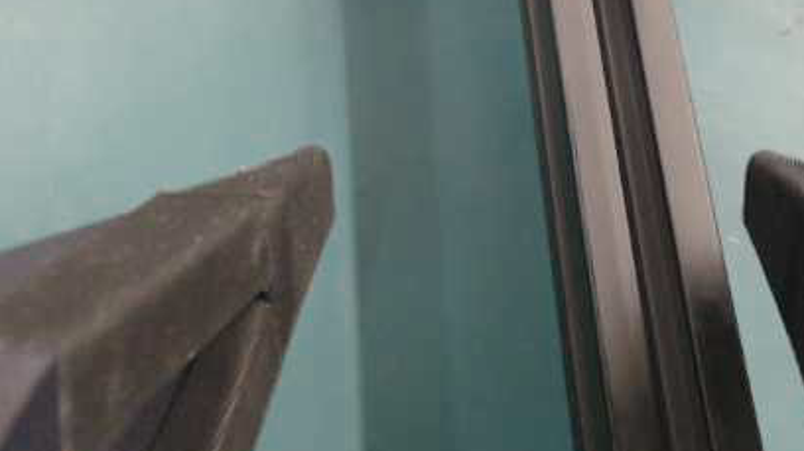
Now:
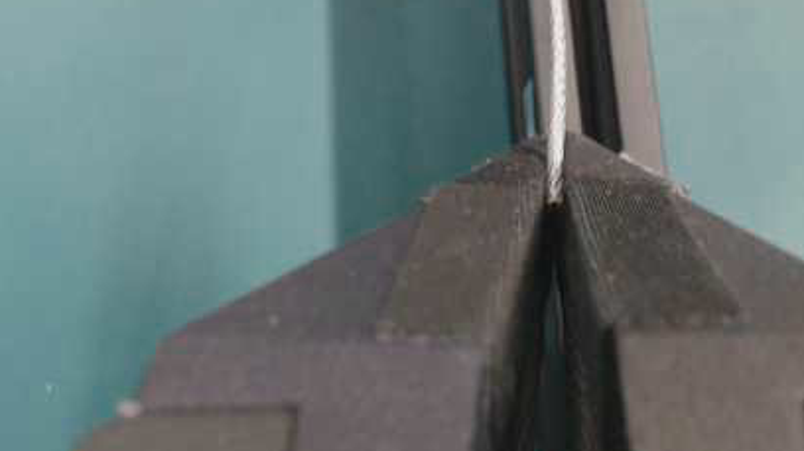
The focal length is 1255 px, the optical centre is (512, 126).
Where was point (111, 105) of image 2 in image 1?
out of view
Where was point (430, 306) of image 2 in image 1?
on the gripper
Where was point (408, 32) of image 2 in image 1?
[458, 378]
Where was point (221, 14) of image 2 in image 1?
hidden
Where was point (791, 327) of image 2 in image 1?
on the gripper
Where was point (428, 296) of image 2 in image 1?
on the gripper
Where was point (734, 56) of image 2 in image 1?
out of view
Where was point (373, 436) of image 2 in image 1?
on the gripper
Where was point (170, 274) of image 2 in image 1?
out of view
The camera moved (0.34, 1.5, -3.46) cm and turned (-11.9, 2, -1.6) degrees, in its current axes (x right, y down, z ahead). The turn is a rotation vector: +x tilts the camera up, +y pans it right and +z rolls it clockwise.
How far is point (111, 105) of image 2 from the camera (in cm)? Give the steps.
In image 1: out of view, so can't triangulate
Estimated depth ≈ 21.1 cm
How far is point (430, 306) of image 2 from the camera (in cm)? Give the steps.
In image 1: it moves with the camera, so can't triangulate
Estimated depth ≈ 9.8 cm
